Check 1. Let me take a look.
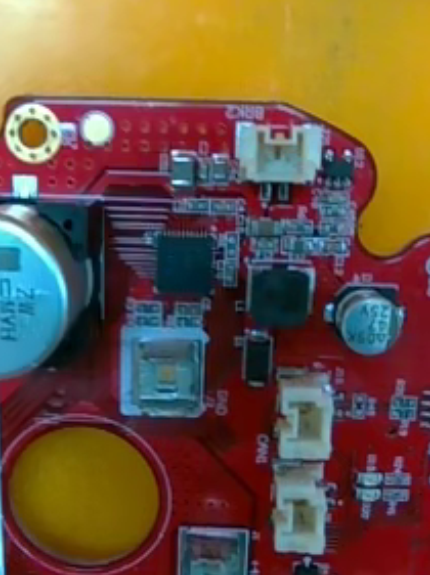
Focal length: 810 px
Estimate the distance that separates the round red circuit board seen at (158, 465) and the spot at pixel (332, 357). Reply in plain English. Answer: Between the round red circuit board seen at (158, 465) and the spot at pixel (332, 357), the distance is 2.4 centimeters.
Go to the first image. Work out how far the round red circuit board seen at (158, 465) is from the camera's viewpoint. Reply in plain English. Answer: The range from the camera to the round red circuit board seen at (158, 465) is 9.3 centimeters.
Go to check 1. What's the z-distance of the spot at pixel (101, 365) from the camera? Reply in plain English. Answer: Seen from the camera, the spot at pixel (101, 365) lies at a depth of 9.2 centimeters.
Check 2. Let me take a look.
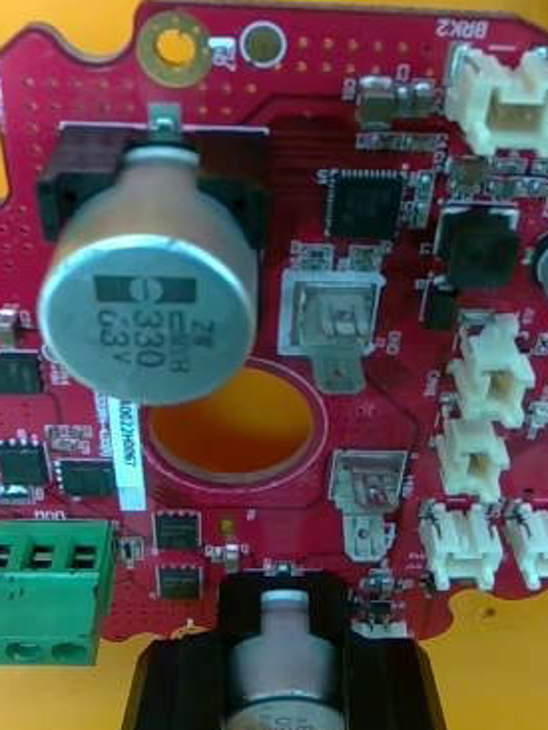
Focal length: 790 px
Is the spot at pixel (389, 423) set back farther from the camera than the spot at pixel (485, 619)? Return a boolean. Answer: False
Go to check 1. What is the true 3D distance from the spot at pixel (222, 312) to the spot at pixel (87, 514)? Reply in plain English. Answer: Between the spot at pixel (222, 312) and the spot at pixel (87, 514), the distance is 3.0 centimeters.
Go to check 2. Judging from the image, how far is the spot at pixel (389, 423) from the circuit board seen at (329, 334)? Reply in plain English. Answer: The vector from the spot at pixel (389, 423) to the circuit board seen at (329, 334) has a length of 1.7 centimeters.
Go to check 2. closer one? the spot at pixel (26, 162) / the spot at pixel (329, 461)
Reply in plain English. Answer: Of the spot at pixel (26, 162) and the spot at pixel (329, 461), the lower depth value goes to the spot at pixel (26, 162).
